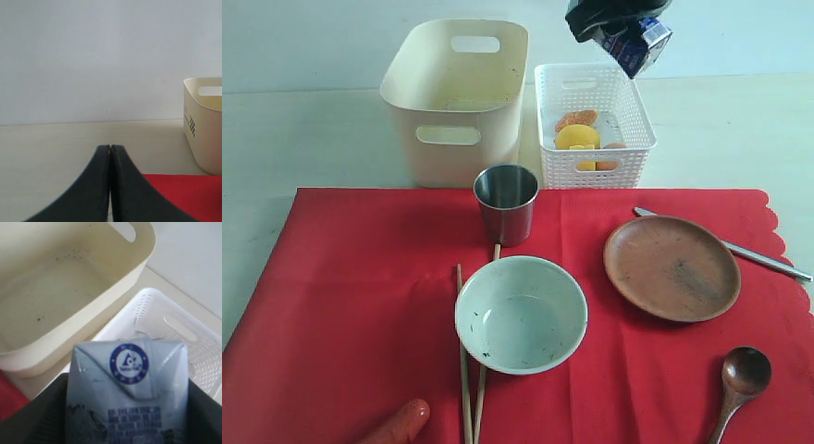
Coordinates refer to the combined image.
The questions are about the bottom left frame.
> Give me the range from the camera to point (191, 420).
around 0.091 metres
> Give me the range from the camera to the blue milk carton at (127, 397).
around 0.090 metres
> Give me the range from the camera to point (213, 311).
around 0.410 metres
